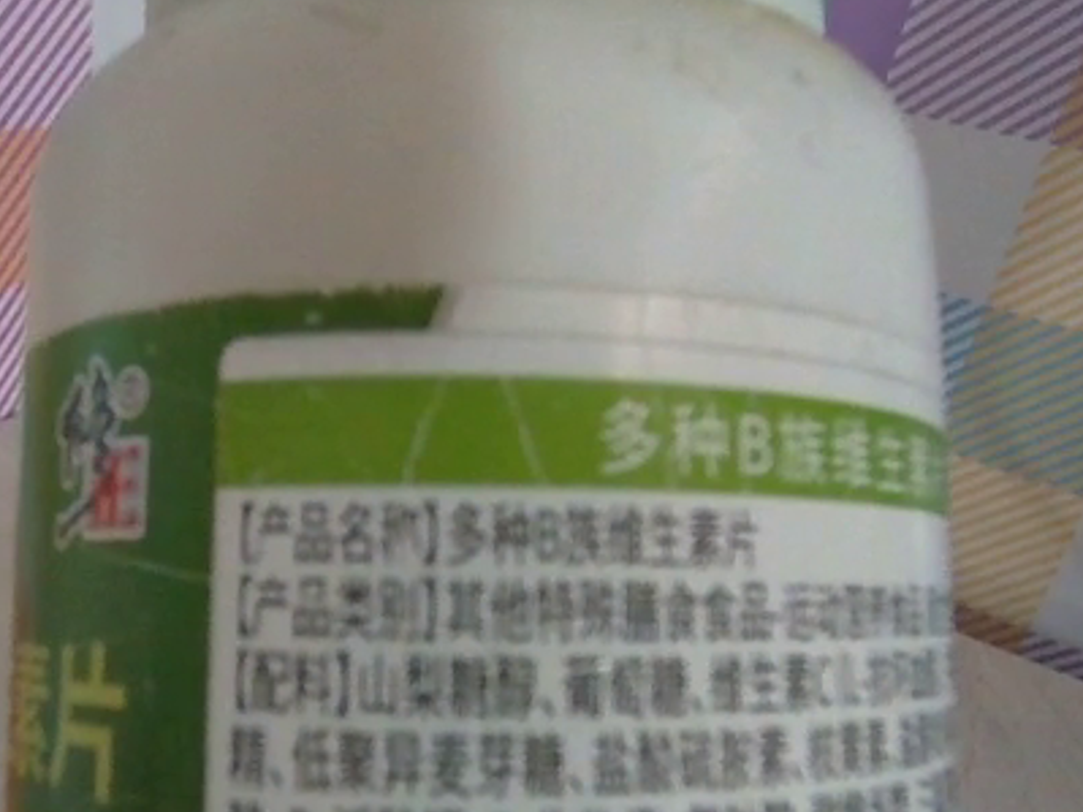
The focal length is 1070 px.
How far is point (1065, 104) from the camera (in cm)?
54.0
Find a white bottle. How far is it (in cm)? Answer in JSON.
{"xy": [484, 674], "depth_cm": 4.8}
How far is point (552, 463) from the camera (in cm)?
4.9
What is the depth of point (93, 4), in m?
0.59
